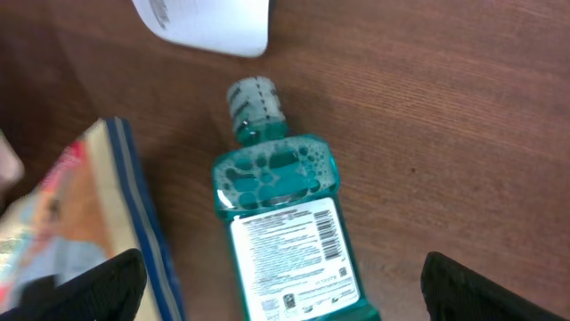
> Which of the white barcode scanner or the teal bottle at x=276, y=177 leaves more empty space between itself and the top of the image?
The teal bottle
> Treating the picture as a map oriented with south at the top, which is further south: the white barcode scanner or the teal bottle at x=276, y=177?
The white barcode scanner
